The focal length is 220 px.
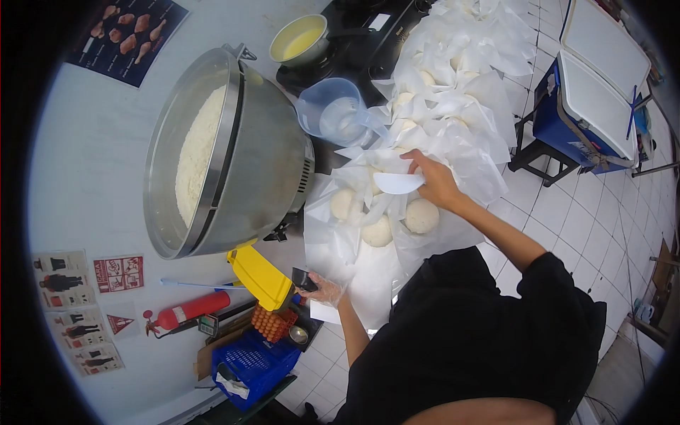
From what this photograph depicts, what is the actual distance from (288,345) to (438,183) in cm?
177.0

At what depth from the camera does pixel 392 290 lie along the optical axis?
0.56m

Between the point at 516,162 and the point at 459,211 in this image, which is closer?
the point at 459,211

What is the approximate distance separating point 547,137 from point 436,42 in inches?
23.72

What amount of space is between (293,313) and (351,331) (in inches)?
48.24

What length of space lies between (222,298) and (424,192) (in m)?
1.42

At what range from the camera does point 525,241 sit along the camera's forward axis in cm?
30.4

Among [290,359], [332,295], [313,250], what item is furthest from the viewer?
[290,359]

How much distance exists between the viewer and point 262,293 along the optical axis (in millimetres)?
990

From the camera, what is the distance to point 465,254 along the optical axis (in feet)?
1.50

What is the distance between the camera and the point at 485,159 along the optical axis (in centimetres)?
44.0

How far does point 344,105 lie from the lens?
0.52 metres

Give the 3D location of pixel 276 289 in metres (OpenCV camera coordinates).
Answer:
(-0.423, 0.395, 0.979)

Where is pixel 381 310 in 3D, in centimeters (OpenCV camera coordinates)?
(5.6, 27.8, 55.8)

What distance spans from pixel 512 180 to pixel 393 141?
3.714 feet

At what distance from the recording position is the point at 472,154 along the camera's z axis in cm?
46.3

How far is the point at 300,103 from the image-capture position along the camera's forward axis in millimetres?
465

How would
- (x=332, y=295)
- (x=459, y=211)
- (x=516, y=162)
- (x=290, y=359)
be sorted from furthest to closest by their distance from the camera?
1. (x=290, y=359)
2. (x=516, y=162)
3. (x=332, y=295)
4. (x=459, y=211)

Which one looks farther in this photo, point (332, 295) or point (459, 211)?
point (332, 295)

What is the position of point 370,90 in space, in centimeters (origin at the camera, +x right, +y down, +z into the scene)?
(2.4, -32.2, 52.0)

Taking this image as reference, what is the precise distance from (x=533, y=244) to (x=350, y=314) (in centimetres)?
44.6

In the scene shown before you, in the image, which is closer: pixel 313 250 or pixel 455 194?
pixel 455 194

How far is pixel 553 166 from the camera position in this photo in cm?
99.2
